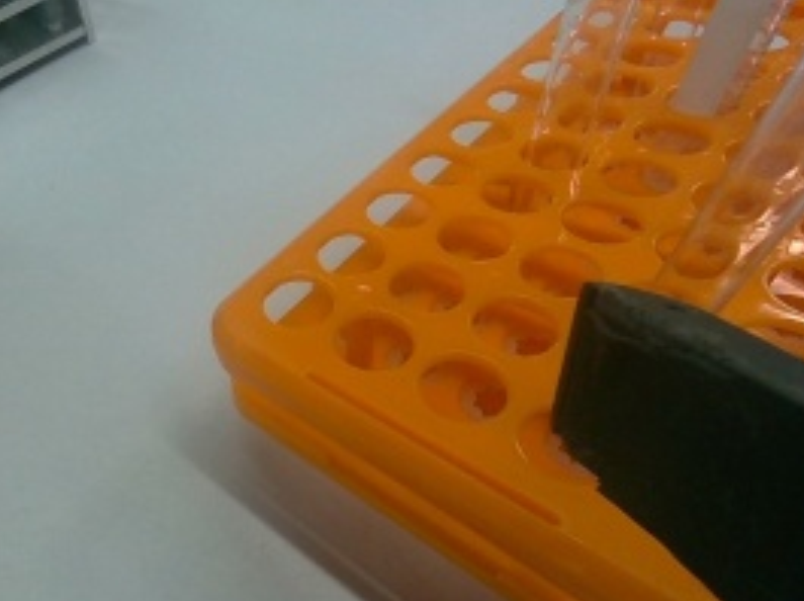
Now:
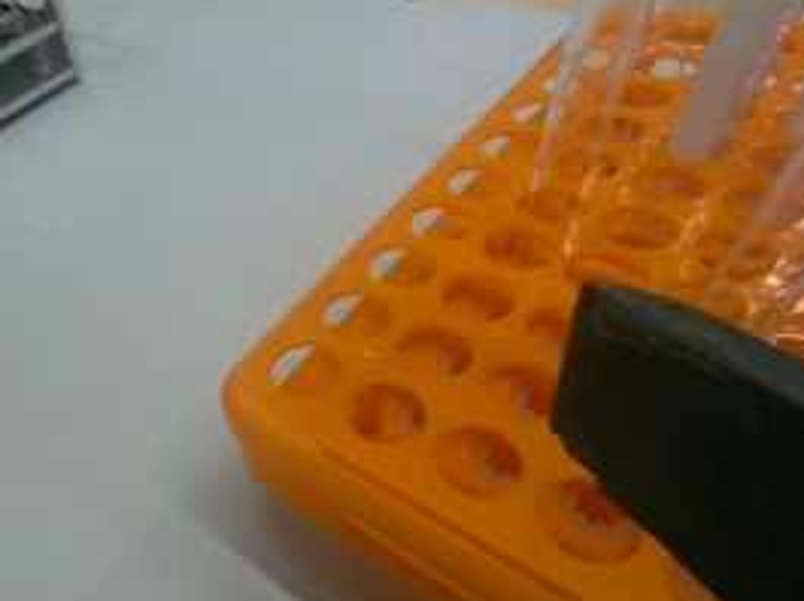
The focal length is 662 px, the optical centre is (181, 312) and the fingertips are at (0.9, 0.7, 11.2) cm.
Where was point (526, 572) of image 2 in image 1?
[503, 490]
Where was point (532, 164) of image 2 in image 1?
[534, 117]
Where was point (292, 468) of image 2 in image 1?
[277, 394]
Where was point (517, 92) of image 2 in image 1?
[525, 50]
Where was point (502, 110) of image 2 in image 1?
[509, 67]
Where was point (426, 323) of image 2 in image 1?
[419, 261]
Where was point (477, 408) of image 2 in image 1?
[466, 339]
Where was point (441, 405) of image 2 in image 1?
[429, 336]
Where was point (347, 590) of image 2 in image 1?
[327, 524]
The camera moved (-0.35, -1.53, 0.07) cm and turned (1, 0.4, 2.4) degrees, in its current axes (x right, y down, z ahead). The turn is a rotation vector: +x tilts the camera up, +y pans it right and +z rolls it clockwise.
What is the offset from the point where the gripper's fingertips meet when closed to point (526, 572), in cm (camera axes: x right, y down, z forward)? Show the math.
Same point in image 1: (503, 490)
Lens distortion: small
With the camera's turn undone = (503, 490) rotated by (-1, -0.4, -2.4) degrees = (506, 488)
Shift in y = 488 − 572 = -84 px
Pixels from centre = 488 − 312 = 176 px
Depth = (focal length × move down − pixels from centre × move ahead) / shift = (662 × (-1.53) − 176 × 0.07) / (-84) = (-1012.86 − 12.32) / (-84) = -1025.18 / (-84) = 12.2 cm
Right of the camera = (x − centre x) × depth / focal length = (526 − 181) × 12.2 / 662 = 6.4 cm
Down from the camera = (y − centre y) × depth / focal length = (572 − 312) × 12.2 / 662 = 4.8 cm
Offset = (right, down, depth) − fingertips = (6.4, 4.8, 12.2) − (0.9, 0.7, 11.2) = (5.5, 4.1, 1.0) cm
Would the fingertips close on that exact spot? no
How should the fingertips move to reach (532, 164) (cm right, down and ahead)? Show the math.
Same point in image 1: (534, 117)
Lens distortion: small
With the camera's turn undone = (534, 117) rotated by (-1, -0.4, -2.4) degrees = (518, 116)
Shift in y = 116 − 164 = -48 px
Pixels from centre = 116 − 312 = -196 px
Depth = (focal length × move down − pixels from centre × move ahead) / shift = (662 × (-1.53) − (-196) × 0.07) / (-48) = (-1012.86 − (-13.72)) / (-48) = -999.14 / (-48) = 20.8 cm
Right of the camera = (x − centre x) × depth / focal length = (532 − 181) × 20.8 / 662 = 11.0 cm
Down from the camera = (y − centre y) × depth / focal length = (164 − 312) × 20.8 / 662 = -4.7 cm
Offset = (right, down, depth) − fingertips = (11.0, -4.7, 20.8) − (0.9, 0.7, 11.2) = (10.1, -5.4, 9.6) cm
Would the fingertips close on that exact spot? no
